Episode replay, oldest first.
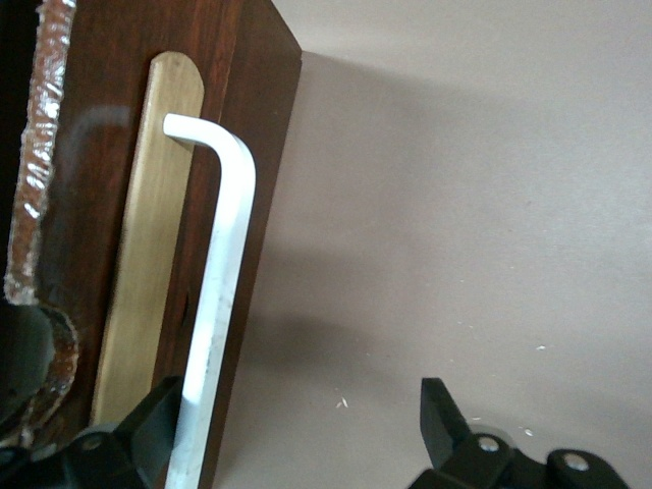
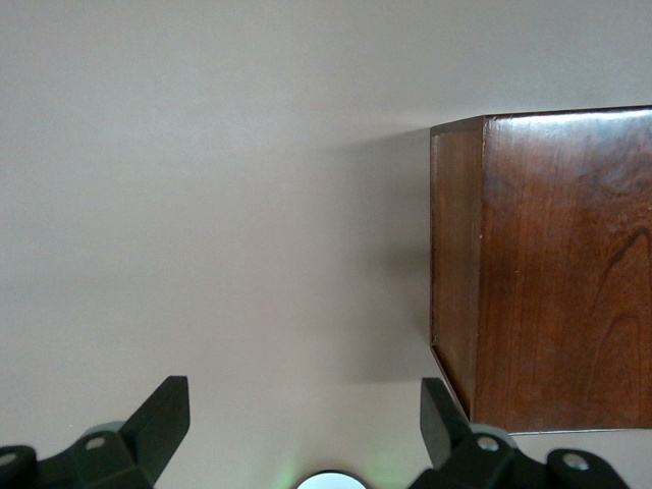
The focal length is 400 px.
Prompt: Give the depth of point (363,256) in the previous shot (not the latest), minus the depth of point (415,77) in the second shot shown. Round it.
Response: -28 cm

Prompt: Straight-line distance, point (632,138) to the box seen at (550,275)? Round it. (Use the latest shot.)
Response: 14 cm

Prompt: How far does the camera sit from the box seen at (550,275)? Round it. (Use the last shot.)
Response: 39 cm

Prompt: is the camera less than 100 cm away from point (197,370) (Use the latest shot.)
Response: yes

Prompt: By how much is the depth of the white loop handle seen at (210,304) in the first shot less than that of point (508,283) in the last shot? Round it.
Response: 27 cm

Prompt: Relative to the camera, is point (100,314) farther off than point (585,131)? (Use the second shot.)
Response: yes

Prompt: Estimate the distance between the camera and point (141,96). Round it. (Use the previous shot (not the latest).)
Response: 13 cm

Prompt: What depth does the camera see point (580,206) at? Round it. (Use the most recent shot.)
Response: 38 cm

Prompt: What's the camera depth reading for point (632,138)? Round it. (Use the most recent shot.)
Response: 36 cm

